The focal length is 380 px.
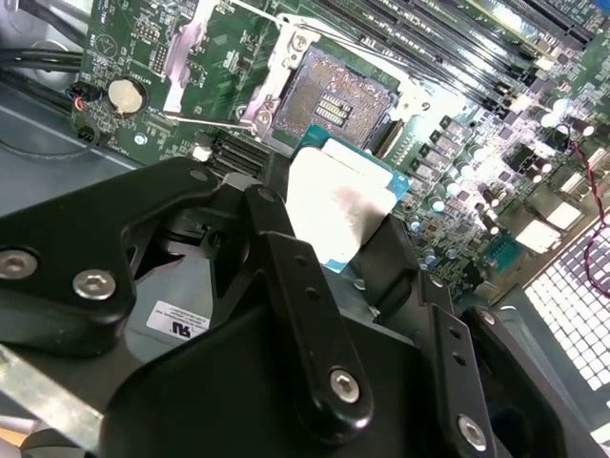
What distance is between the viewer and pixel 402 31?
0.202 meters

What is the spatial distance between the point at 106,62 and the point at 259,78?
0.090m

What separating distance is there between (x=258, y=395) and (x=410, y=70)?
0.201 m

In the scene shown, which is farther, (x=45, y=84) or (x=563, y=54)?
(x=45, y=84)

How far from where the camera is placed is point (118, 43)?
0.699ft

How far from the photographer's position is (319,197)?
0.149 metres

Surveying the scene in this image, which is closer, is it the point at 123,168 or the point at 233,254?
the point at 233,254

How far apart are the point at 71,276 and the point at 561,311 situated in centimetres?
24.6

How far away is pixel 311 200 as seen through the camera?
0.150 metres

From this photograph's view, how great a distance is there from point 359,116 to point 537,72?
0.097 meters

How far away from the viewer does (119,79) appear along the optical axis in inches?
8.58

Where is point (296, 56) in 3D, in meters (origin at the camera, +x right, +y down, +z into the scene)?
(-0.004, -0.094, 0.209)

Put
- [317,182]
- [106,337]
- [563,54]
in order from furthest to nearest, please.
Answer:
[563,54], [317,182], [106,337]

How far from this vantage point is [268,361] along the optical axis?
2.79 inches

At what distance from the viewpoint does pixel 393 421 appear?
7.0 cm

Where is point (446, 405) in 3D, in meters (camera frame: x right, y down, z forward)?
(0.027, 0.034, 0.071)

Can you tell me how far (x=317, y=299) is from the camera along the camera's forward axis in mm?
81

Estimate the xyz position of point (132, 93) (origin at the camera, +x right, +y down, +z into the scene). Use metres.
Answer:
(-0.101, -0.078, 0.221)

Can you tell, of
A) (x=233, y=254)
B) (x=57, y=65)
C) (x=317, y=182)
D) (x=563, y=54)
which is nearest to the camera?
(x=233, y=254)

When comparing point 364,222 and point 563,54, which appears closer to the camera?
point 364,222

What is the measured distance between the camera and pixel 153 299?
0.175 meters

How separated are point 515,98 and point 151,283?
0.704ft

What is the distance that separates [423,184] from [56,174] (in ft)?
0.727
